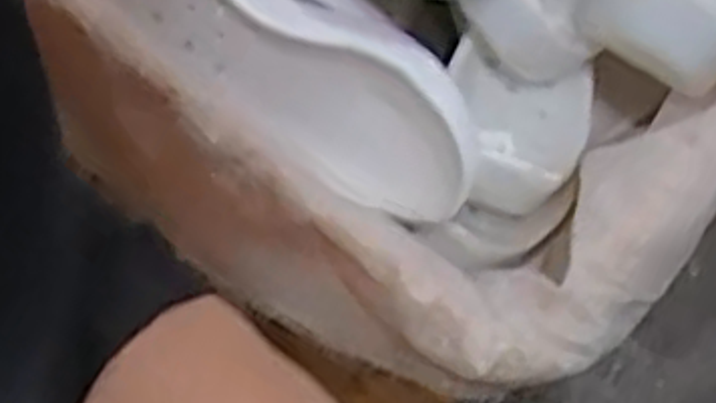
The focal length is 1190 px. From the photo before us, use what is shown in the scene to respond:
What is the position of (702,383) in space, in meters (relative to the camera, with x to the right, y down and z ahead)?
(0.302, 0.160, 1.081)

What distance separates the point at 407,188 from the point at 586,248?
0.407ft

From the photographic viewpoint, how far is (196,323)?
13.83 inches

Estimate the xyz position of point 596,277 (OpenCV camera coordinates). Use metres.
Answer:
(0.125, 0.040, 0.642)

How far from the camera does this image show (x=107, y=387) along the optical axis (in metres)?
0.329

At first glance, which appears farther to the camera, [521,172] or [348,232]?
[521,172]

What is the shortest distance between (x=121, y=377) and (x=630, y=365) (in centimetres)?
81.7

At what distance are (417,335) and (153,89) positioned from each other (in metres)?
0.195

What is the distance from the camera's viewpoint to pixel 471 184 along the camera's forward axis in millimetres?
728

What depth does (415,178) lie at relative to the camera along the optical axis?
733mm

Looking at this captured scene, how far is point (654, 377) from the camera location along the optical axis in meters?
1.084

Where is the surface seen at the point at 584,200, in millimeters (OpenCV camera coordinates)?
(126, -1, 681)

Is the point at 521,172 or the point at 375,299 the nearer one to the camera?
the point at 375,299

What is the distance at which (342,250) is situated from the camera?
0.640 metres

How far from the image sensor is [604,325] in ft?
2.070

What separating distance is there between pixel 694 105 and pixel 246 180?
275 millimetres

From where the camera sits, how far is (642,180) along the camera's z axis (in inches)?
26.64

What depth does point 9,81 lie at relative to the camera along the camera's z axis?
33.4 centimetres

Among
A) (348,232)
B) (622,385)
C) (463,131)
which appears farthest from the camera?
(622,385)

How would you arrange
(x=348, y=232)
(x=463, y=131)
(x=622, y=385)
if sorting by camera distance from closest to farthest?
(x=348, y=232)
(x=463, y=131)
(x=622, y=385)

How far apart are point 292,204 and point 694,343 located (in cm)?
58.0

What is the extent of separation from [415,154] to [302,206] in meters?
0.113

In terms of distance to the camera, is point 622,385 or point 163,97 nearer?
point 163,97
